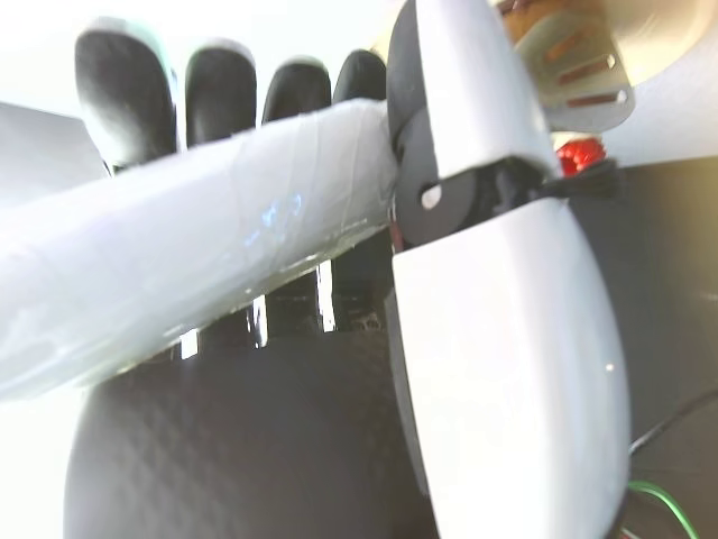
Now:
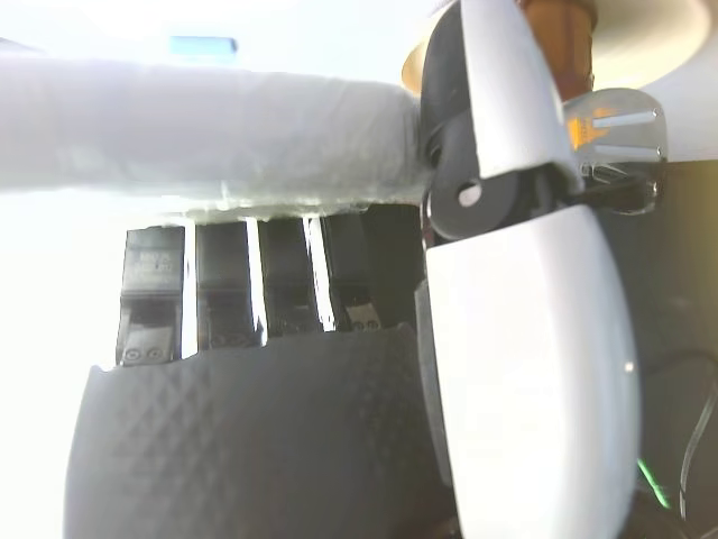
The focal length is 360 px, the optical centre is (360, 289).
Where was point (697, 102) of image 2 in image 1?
[712, 91]
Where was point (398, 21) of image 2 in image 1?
[335, 27]
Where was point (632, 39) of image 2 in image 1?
[626, 22]
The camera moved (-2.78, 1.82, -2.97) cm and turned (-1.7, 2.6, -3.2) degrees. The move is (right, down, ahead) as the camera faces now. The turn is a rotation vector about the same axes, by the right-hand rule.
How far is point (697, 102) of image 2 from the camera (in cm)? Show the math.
Match in image 1: (712, 91)
Lens distortion: too large to triangulate
Depth ≈ 25.4 cm
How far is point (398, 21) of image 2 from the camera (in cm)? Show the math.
Match in image 1: (335, 27)
Lens distortion: too large to triangulate
Depth ≈ 16.2 cm
